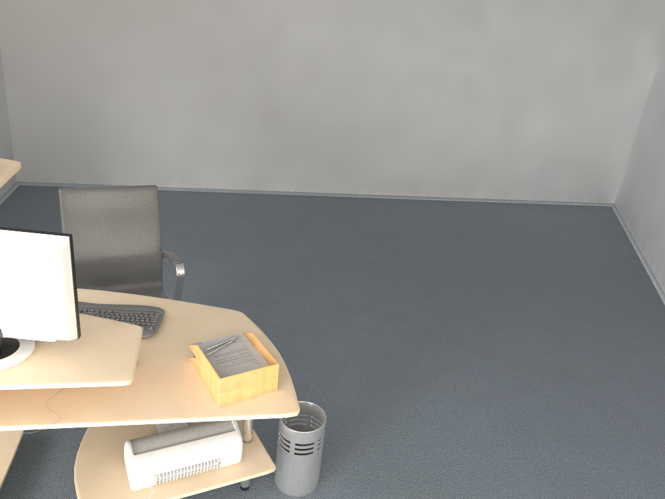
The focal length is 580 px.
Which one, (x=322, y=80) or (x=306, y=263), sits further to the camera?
(x=322, y=80)

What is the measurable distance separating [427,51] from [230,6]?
2087 millimetres

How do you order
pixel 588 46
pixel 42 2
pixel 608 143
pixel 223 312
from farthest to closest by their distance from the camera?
1. pixel 608 143
2. pixel 588 46
3. pixel 42 2
4. pixel 223 312

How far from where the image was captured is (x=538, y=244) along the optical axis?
229 inches

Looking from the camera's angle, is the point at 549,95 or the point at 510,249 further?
the point at 549,95

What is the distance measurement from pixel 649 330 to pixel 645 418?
1.23 meters

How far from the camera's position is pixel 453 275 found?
16.2 ft

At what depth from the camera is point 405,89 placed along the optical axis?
626 cm

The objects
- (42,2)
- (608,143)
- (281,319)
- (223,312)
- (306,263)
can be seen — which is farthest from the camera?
(608,143)

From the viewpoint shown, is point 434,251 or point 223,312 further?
point 434,251

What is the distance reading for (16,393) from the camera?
195 cm

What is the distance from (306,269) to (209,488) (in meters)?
2.65

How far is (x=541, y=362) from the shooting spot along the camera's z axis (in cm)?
382

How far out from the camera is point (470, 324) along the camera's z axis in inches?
165

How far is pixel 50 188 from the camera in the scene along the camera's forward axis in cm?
591

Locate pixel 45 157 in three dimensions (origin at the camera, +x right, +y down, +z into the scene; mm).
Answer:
(-2921, -934, 5854)

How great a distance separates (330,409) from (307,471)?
64 cm

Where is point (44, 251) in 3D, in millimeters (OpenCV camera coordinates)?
(-885, 7, 1770)

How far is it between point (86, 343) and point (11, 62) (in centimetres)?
460

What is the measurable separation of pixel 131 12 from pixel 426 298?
3.85 metres

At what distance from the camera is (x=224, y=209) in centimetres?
585

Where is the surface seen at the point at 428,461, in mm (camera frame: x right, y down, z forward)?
(478, 1059, 2876)

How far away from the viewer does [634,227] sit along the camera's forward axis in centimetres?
625
